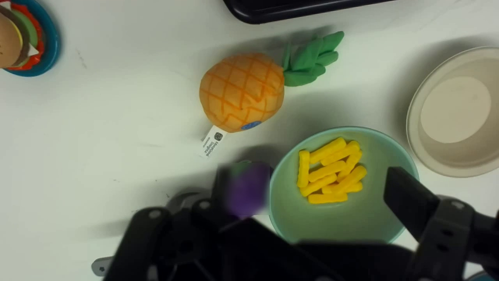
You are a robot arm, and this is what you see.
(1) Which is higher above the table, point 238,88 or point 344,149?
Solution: Point 238,88
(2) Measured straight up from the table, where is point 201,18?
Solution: 0.0 cm
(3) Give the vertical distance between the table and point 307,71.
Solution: 4.5 cm
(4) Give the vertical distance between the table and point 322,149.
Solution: 2.0 cm
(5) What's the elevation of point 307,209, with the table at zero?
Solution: 2.4 cm
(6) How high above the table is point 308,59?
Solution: 4.5 cm
